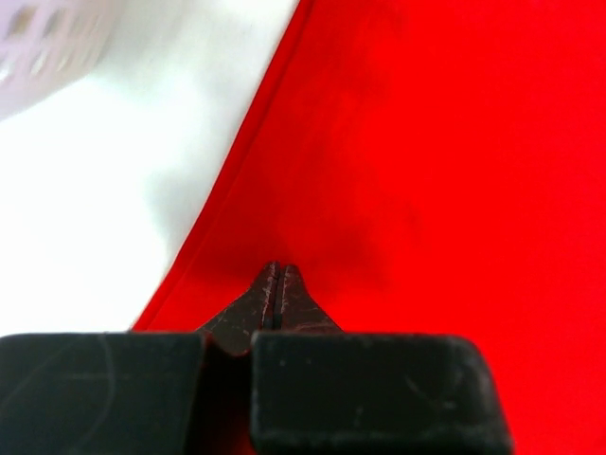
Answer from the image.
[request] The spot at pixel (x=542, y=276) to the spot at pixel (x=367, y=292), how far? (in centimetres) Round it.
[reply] 7 centimetres.
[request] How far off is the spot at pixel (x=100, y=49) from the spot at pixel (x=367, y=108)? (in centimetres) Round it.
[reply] 9 centimetres.
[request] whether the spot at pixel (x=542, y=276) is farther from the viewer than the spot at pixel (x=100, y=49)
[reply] Yep.
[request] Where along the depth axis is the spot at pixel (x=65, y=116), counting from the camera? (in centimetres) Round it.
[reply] 14 centimetres.
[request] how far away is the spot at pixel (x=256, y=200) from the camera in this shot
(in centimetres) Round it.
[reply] 14 centimetres.
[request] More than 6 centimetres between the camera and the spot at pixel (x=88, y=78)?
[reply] Yep.
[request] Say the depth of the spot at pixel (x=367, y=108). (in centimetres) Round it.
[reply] 13 centimetres.
